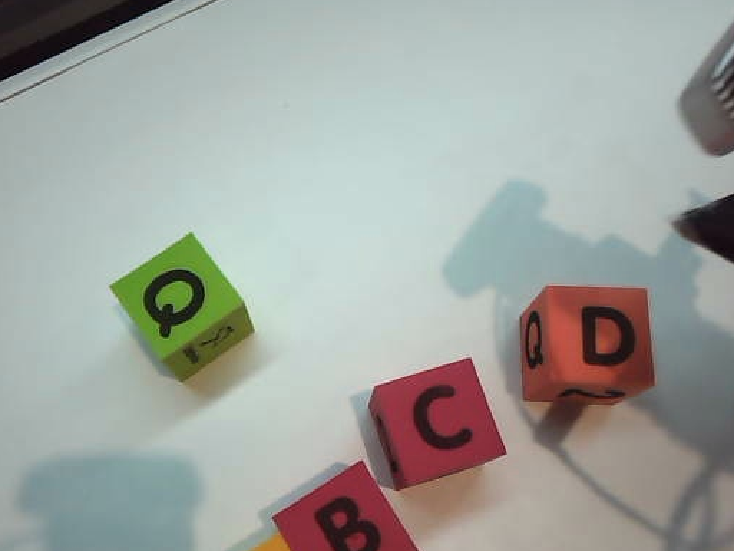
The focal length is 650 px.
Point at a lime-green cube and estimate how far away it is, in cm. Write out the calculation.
Position in the image: (189, 314)
Edges: (152, 258), (218, 355)
Size in pixels = √((218 - 152)² + (355 - 258)²) = 117 px
Physical size ≈ 6.5 cm
Distance = focal length × physical size / size in pixels = 650 × 6.5 / 117 = 36.1 cm
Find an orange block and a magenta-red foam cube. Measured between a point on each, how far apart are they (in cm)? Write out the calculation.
Orange block: pixel (585, 336), depth ≈ 32.6 cm
Magenta-red foam cube: pixel (437, 432), depth ≈ 31.4 cm
Difference across the image ≈ 8.9 cm
Depth difference = 32.6 - 31.4 = 1.2 cm
Straight-line distance = √(difference across the image² + depth difference²) = √(8.9² + 1.2²) = 9.0 cm
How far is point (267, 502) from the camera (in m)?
0.36
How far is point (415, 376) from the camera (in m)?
0.32
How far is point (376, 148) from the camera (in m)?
0.42
